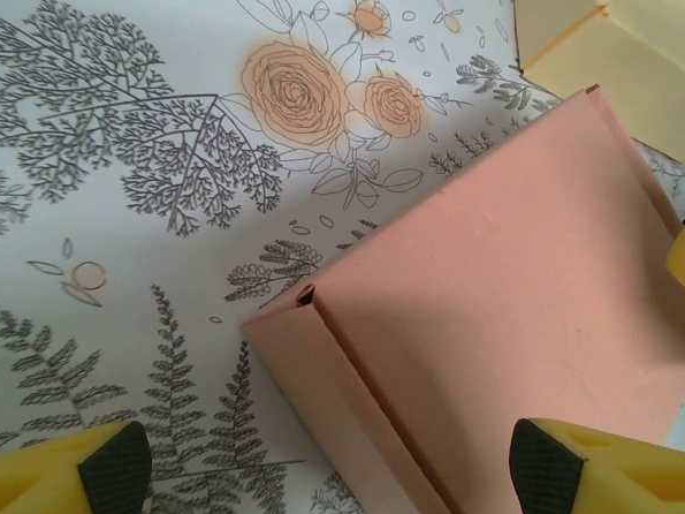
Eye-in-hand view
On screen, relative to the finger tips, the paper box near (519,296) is higher.
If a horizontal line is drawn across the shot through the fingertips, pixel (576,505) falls below it.
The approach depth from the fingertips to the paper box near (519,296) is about 36 millimetres.
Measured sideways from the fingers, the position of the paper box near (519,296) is 51 millimetres to the right.
